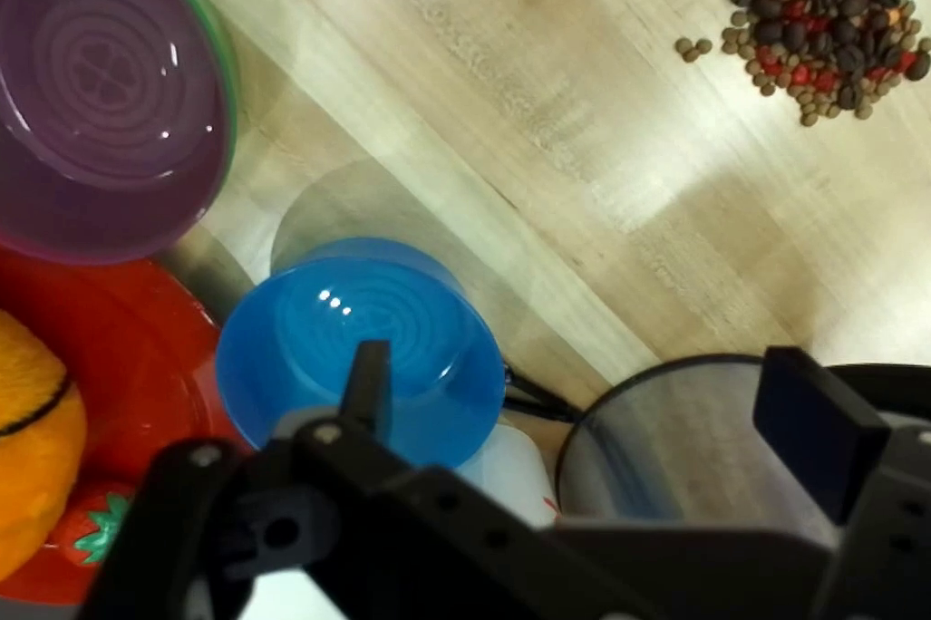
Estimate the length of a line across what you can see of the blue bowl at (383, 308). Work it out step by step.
True span ≈ 11.6 cm
Edges: (222, 331), (503, 364)
Apparent span = √((503 − 222)² + (364 − 331)²) = 283 px
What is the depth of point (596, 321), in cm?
31.7
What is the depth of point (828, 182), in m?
0.28
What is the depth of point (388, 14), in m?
0.25
